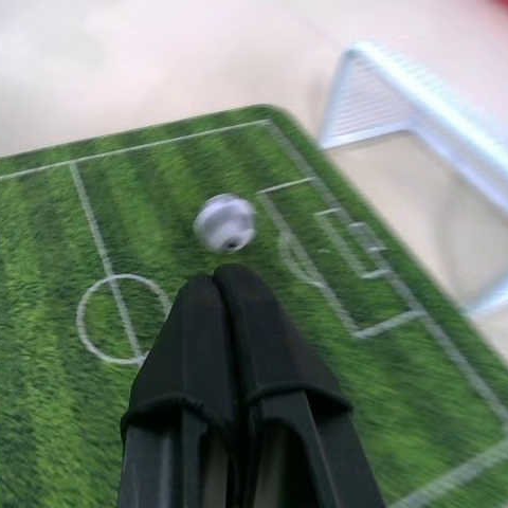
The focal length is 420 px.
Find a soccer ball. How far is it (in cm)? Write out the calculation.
Location: (224, 221)
Endpoints: (194, 223), (254, 223)
Span in pixels = 254 - 194 = 60 px
Real span ≈ 2.3 cm
Depth = focal length * real span / span in pixels = 420 * 2.3 / 60 = 16.1 cm
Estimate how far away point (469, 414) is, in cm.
13.2
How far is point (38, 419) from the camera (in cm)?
12.3
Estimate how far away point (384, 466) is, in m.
0.122
